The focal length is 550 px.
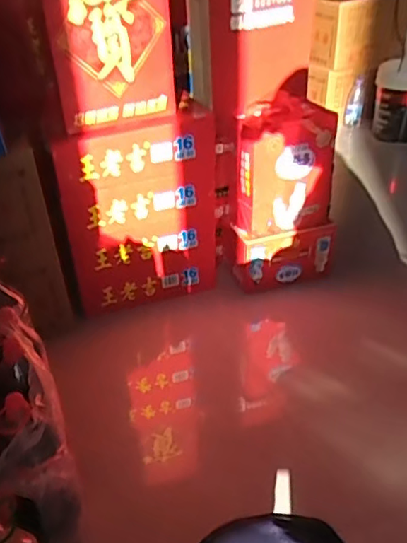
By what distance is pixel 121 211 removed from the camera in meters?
1.472

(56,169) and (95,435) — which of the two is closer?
(56,169)

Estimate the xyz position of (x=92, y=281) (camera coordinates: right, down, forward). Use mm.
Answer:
(-317, 32, 1557)

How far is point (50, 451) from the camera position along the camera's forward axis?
848 millimetres

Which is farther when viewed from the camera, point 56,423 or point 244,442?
point 244,442

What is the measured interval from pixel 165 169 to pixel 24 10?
0.558 m

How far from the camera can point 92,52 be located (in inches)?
52.29

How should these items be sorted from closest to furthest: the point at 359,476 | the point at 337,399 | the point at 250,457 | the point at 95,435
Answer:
the point at 359,476 < the point at 250,457 < the point at 337,399 < the point at 95,435

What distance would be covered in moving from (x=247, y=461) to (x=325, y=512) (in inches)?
8.18

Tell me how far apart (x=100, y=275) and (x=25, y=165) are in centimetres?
38.0

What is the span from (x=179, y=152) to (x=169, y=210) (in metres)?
0.147

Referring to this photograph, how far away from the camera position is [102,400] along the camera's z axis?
1.809 m

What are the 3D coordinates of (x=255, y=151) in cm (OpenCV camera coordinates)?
(12.0, -28.0, 146.5)

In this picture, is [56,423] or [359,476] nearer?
[56,423]

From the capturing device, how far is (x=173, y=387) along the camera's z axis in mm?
1870

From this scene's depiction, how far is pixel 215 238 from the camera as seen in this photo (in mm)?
1744

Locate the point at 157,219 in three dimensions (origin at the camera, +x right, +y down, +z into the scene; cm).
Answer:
(-12.6, -12.8, 151.5)

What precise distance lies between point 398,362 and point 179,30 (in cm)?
109.6

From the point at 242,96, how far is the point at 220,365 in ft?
2.640

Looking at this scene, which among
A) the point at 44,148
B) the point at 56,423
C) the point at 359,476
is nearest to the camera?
the point at 56,423

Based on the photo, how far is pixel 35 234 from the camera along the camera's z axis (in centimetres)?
135.7

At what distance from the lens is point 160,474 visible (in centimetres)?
209.3

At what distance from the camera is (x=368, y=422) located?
1120 millimetres
